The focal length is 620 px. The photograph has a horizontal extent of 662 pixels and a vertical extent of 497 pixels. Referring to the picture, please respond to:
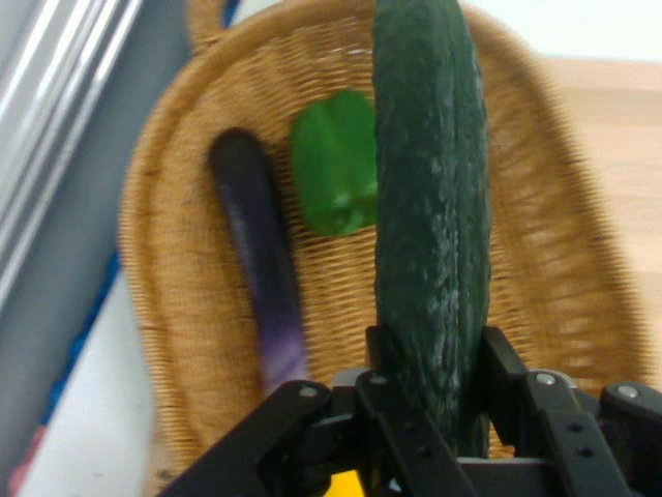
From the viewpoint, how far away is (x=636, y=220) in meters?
0.398

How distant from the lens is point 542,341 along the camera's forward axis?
0.389 m

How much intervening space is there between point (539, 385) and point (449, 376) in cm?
2.6

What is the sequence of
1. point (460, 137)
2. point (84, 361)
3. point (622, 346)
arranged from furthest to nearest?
point (84, 361) → point (622, 346) → point (460, 137)

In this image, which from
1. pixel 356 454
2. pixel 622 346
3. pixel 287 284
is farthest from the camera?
pixel 287 284

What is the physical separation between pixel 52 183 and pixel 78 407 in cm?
24.9

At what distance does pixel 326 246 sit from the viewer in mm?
420

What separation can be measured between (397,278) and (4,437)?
27.80 inches

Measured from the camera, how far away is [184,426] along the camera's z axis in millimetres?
356

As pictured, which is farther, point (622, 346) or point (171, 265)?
point (171, 265)

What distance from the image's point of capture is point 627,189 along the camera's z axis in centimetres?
40.1

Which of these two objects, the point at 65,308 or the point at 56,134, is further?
the point at 65,308

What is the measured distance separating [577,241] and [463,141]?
0.724ft

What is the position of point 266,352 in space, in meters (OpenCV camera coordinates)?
(-0.040, 0.065, 0.386)

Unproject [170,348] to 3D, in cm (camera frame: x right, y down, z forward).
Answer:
(-9.5, 5.9, 37.0)

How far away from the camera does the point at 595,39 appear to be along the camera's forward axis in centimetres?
42.1

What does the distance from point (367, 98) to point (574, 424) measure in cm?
29.2

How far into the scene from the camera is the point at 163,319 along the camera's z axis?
1.227 feet

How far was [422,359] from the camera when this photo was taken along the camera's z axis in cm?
15.4

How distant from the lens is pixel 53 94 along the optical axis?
1.856 ft

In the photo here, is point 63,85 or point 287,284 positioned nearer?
point 287,284

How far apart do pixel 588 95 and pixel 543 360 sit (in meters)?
0.176

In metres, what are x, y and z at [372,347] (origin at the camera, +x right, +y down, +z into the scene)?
(0.010, 0.025, 0.158)
